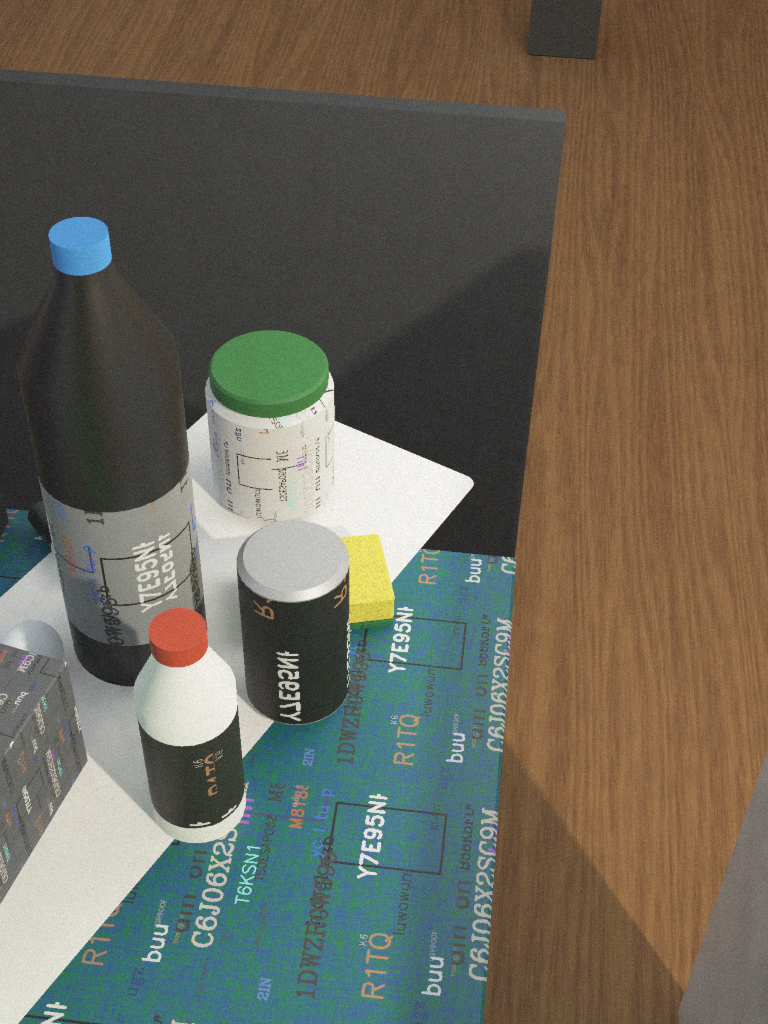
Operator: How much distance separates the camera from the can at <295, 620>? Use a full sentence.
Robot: The z-distance from the camera to the can at <295, 620> is 807 mm.
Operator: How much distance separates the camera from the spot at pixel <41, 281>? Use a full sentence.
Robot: The z-distance from the camera to the spot at pixel <41, 281> is 1304 mm.
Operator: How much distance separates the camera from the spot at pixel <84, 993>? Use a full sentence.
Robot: The z-distance from the camera to the spot at pixel <84, 993> is 749 mm.
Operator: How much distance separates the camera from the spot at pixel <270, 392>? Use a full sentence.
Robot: The z-distance from the camera to the spot at pixel <270, 392> is 939 mm.
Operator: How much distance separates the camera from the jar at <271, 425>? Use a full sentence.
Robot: The z-distance from the camera to the jar at <271, 425> is 943 mm.
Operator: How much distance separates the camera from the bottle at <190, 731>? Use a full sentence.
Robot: The z-distance from the camera to the bottle at <190, 731> is 744 mm.
